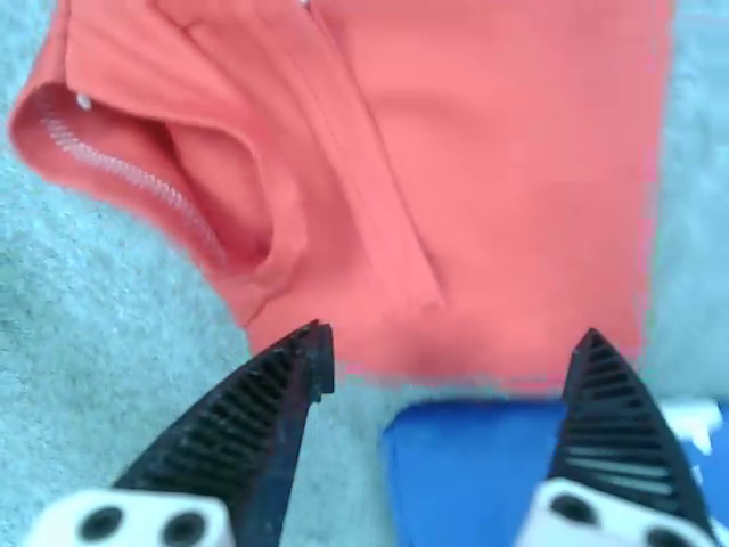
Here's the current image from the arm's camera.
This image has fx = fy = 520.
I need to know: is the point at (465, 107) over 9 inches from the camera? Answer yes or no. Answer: No.
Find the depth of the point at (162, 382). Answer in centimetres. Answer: Around 22.6 centimetres.
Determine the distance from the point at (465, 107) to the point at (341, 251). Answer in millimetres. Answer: Just about 61 millimetres.
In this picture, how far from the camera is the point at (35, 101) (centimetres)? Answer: 14.6 centimetres or so.
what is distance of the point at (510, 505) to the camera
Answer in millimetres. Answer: About 197 millimetres.
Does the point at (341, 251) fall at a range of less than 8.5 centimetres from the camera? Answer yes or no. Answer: No.
